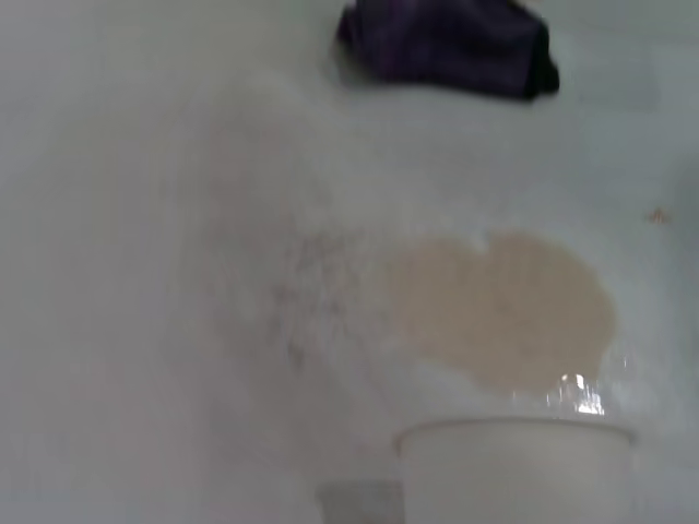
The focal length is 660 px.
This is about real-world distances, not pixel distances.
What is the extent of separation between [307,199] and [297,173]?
0.80 inches

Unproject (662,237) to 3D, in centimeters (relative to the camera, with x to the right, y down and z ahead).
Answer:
(15.9, -1.4, 33.4)

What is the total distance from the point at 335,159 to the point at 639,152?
0.17m

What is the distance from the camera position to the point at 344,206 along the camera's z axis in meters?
0.34

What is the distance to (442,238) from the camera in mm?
329

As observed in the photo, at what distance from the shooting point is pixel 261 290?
306 mm

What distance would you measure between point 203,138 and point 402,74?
0.12m

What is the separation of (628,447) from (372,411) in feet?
0.33

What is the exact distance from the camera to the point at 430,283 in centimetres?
31.2

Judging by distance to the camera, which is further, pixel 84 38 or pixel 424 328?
pixel 84 38

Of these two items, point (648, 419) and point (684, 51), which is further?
point (684, 51)

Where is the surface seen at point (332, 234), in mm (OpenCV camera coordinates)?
(-5, -15, 329)

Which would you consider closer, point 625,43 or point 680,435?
point 680,435

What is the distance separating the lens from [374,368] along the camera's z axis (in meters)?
0.28

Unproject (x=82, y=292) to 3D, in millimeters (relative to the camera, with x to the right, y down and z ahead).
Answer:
(-117, 12, 303)

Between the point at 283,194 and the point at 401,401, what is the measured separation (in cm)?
12.9

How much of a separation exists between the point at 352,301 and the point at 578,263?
0.11 m

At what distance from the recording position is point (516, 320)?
30.0cm

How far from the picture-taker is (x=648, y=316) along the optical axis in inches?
11.96

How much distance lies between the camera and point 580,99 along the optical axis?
0.40 meters

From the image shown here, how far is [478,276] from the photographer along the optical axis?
315 millimetres
